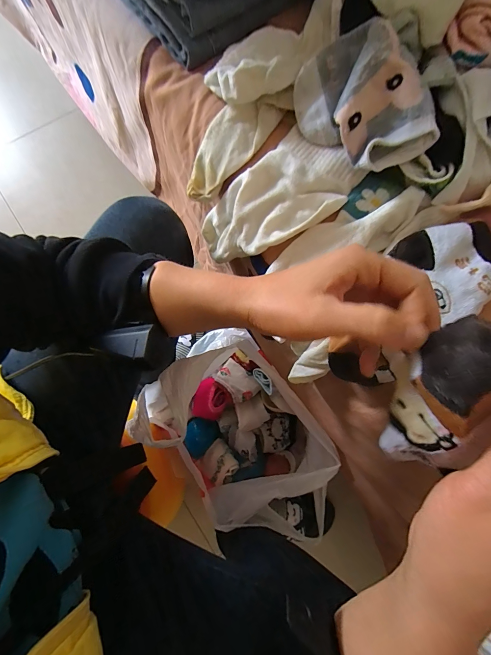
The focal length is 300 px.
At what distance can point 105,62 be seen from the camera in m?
0.410

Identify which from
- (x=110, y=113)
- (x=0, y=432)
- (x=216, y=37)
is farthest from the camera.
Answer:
(x=110, y=113)

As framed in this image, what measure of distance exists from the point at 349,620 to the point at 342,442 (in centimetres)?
20.9

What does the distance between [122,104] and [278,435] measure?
2.079 feet

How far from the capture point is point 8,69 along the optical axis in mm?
1001

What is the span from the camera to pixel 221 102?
1.042ft

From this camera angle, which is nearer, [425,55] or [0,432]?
[0,432]

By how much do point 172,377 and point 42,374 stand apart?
0.161m

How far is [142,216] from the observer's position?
1.131ft

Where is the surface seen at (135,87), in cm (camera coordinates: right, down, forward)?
(-13.6, -29.5, 37.5)

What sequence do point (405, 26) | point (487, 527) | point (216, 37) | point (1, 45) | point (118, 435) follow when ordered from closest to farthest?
point (487, 527)
point (405, 26)
point (216, 37)
point (118, 435)
point (1, 45)

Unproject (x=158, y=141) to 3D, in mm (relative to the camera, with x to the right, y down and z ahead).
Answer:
(-119, -253, 416)

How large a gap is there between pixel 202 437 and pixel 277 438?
0.158m

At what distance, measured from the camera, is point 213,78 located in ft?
0.978

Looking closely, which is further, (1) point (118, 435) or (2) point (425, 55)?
(1) point (118, 435)

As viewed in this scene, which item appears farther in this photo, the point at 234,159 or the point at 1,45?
the point at 1,45

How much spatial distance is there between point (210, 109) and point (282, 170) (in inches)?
4.46

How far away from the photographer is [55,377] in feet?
1.203

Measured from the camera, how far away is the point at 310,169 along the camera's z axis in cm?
28.3

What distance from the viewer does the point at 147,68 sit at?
344mm

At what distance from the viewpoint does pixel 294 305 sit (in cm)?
19.0

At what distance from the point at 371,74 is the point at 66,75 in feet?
2.193

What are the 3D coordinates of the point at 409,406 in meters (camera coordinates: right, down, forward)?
(0.100, 0.049, 0.185)
